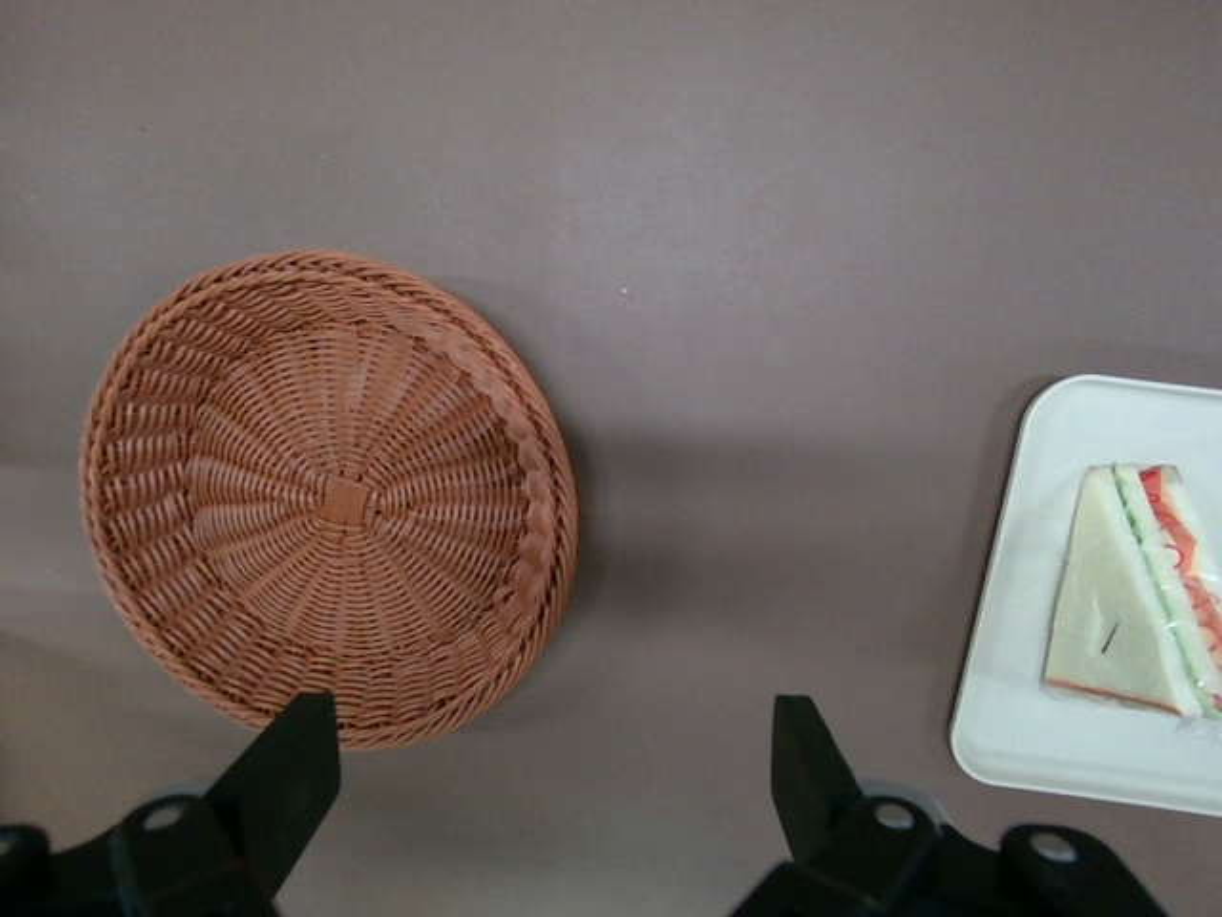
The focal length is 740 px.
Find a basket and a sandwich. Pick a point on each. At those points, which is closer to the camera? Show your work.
Basket: at (329, 476), depth ~ 45.8 cm
Sandwich: at (1135, 619), depth ~ 39.4 cm
Depths: 39.4 < 45.8
Answer: sandwich
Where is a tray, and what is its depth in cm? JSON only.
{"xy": [1028, 736], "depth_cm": 47.1}
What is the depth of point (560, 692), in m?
0.491
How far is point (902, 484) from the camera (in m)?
0.450
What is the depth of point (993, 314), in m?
0.427
